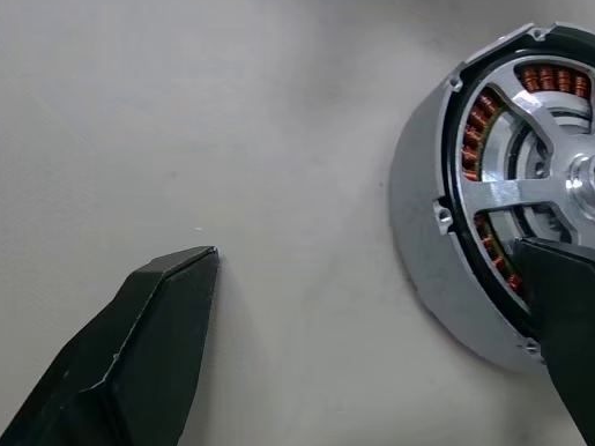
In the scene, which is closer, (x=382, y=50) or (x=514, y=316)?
(x=514, y=316)

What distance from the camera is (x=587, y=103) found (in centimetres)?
11.7

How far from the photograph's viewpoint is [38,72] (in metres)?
0.107

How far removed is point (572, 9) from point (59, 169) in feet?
0.566

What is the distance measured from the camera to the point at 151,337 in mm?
68

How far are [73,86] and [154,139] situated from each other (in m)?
0.023

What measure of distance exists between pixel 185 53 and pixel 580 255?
102mm

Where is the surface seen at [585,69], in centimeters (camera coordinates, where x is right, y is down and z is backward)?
(7.7, -4.1, -11.7)

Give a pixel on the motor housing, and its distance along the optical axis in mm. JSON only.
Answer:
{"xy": [550, 186], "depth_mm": 105}

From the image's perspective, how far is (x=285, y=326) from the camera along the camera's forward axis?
108mm

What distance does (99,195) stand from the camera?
0.104m

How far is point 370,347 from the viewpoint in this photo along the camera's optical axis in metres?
0.112

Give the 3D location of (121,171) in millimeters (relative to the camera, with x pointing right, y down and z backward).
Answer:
(-41, -12, -106)

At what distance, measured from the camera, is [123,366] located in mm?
61

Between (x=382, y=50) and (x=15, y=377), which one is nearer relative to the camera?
(x=15, y=377)

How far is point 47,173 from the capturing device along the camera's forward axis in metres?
0.102

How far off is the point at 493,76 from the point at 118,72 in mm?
93
